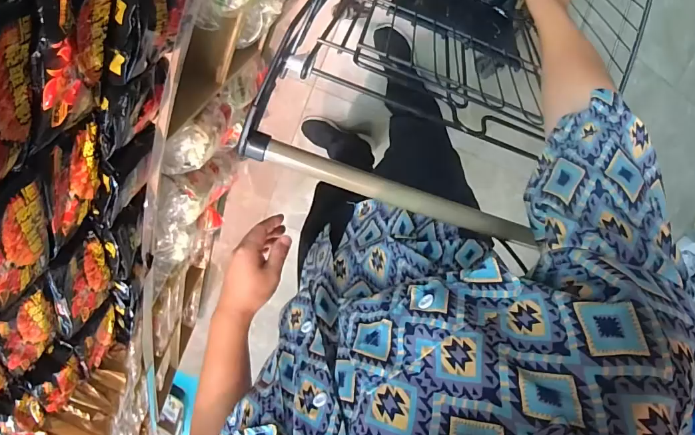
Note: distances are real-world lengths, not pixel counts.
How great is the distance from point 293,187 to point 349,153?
41.5 cm

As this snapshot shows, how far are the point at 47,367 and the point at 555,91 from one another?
89.3cm

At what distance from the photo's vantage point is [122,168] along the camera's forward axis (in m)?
0.538

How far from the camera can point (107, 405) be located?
0.713 metres

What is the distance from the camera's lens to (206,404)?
1.529ft

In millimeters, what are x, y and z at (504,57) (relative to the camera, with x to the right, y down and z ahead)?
(234, -234, 544)

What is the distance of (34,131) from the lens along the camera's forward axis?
1.097 feet

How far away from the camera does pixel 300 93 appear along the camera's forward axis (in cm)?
136.0

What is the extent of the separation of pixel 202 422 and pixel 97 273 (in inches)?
12.45

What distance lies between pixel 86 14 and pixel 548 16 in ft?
1.737

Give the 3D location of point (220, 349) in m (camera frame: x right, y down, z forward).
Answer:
(-0.160, 0.170, 0.484)

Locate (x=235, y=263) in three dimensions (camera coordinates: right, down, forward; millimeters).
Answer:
(-145, 62, 520)

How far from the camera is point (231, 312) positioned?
49.6cm

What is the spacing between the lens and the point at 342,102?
1357mm

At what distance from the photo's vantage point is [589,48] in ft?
1.238

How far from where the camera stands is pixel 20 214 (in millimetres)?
355
